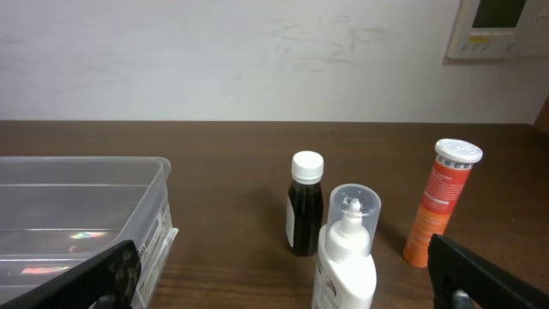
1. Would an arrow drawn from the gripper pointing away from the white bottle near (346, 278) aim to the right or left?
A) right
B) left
B) left
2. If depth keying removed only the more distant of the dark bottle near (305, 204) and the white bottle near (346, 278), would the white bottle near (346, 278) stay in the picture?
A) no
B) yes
B) yes
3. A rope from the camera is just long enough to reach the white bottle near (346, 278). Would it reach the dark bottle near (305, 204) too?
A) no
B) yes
A) no
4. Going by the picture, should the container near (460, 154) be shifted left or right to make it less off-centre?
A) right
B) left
B) left
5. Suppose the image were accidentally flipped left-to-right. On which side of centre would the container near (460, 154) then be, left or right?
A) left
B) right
A) left
